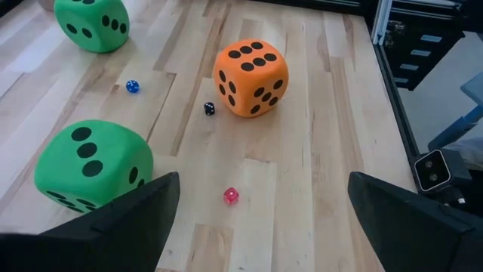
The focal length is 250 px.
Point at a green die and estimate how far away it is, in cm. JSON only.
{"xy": [94, 165], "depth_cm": 21.5}
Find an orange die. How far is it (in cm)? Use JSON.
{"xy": [250, 72], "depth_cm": 30.4}
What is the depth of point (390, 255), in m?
0.082
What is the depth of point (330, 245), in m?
0.270
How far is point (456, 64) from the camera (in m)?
0.657
